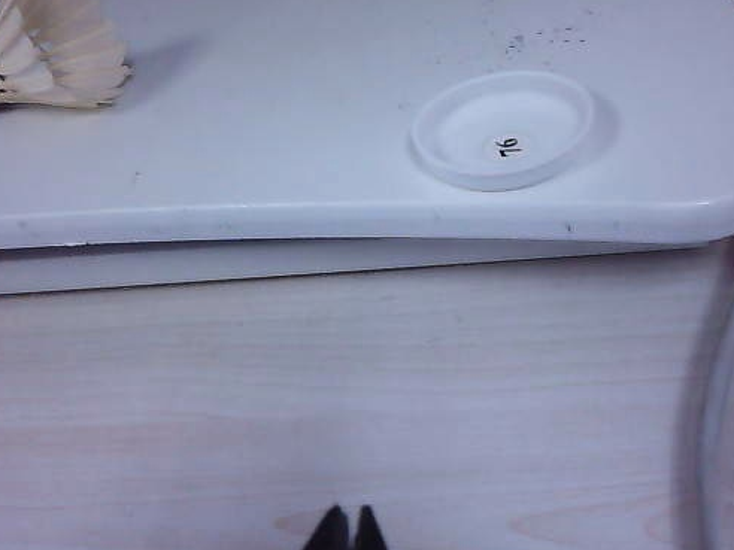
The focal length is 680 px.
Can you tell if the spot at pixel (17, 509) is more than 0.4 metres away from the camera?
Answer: no
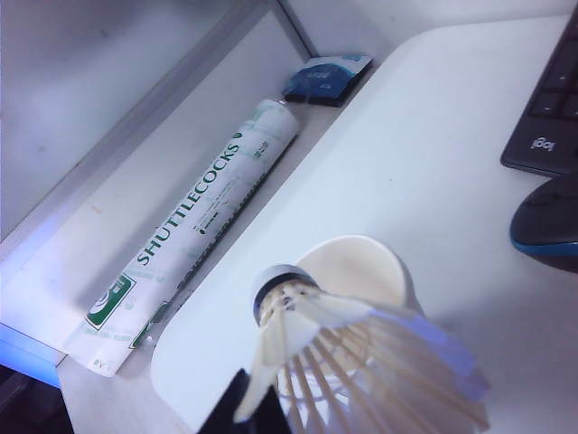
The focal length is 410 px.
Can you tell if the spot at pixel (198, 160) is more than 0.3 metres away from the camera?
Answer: yes
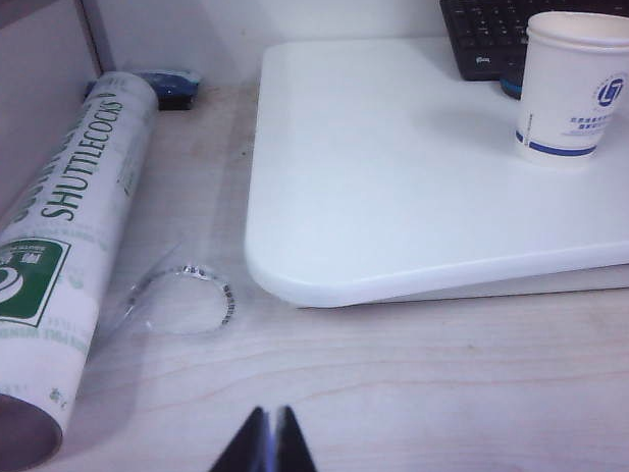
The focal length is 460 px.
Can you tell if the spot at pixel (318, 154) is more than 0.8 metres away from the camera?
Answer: no
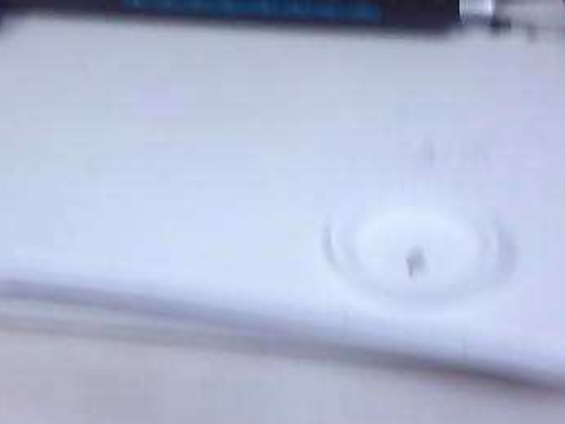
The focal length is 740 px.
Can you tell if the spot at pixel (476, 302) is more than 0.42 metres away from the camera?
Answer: no
